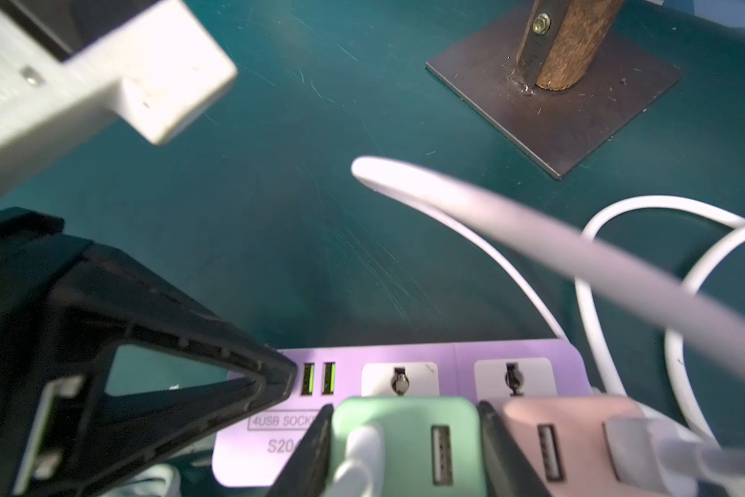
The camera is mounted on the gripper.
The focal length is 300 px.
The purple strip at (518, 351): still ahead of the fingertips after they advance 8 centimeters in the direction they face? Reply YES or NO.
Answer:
NO
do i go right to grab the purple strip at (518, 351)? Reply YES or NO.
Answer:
YES
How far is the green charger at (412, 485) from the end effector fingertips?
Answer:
1.6 centimeters.
